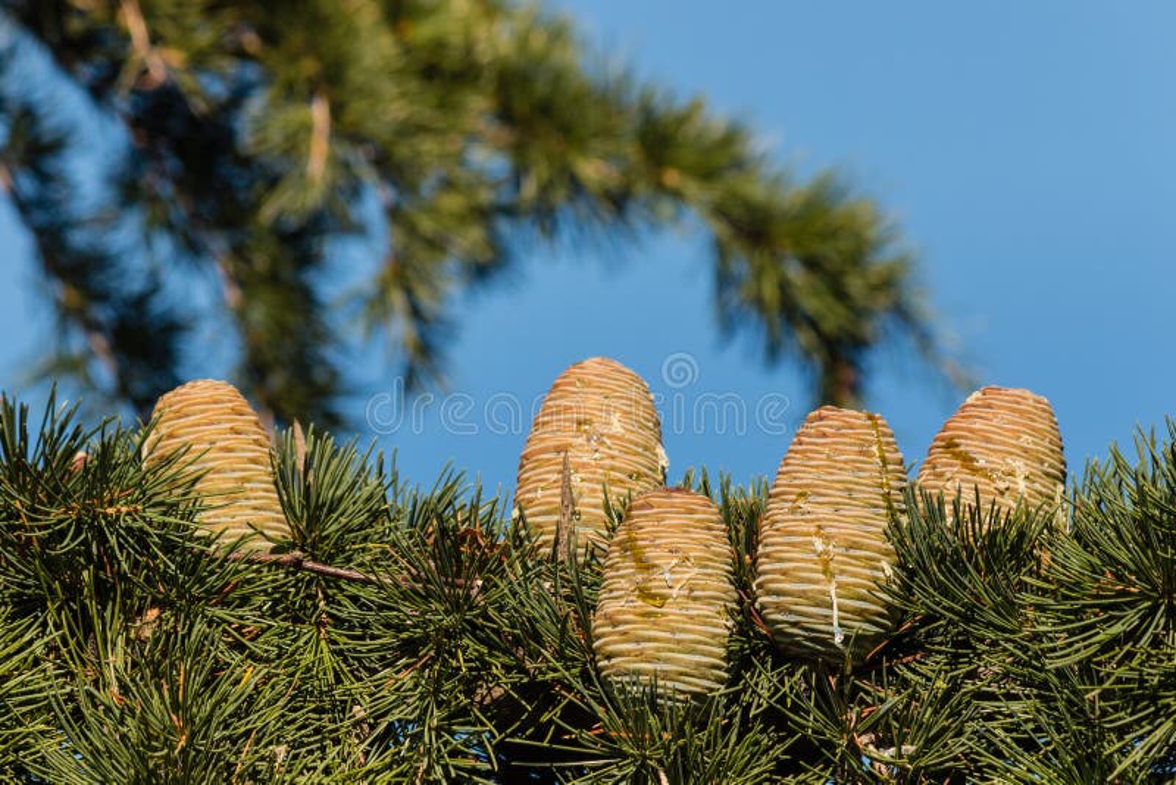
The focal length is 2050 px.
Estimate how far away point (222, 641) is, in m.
0.707
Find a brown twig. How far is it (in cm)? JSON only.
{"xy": [341, 572], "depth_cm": 72.0}
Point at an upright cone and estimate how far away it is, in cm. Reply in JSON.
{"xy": [829, 535], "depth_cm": 67.8}
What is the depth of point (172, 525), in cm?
71.3
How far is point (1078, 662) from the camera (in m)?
0.651
